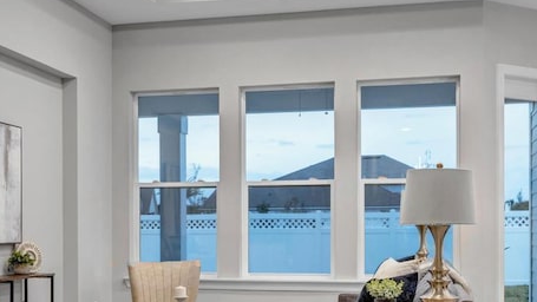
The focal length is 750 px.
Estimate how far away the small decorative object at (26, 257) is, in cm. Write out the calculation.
Edge pixels: (8, 258), (41, 258)
Real size ≈ 25.5 cm
Size in pixels = 41 − 8 = 33 px
Distance from the camera = focal length × real size ÷ size in pixels = 750 × 25.5 ÷ 33 = 579.5 cm
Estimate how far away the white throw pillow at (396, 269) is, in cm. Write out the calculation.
Edge pixels: (376, 270), (419, 268)
Real size ≈ 25.4 cm
Size in pixels = √((419 − 376)² + (270 − 268)²) = 43 px
Distance from the camera = focal length × real size ÷ size in pixels = 750 × 25.4 ÷ 43 = 443.0 cm
